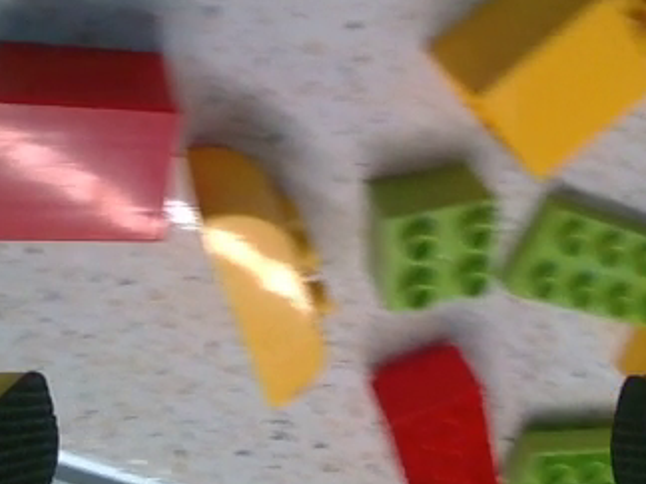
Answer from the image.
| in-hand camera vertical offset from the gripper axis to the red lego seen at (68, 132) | up 0.4 centimetres |
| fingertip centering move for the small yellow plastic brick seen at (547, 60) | right 4.7 centimetres, up 0.8 centimetres |
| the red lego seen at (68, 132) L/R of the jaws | left |
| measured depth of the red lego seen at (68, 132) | 15.1 centimetres |
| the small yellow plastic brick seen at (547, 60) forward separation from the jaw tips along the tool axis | 9.4 centimetres |
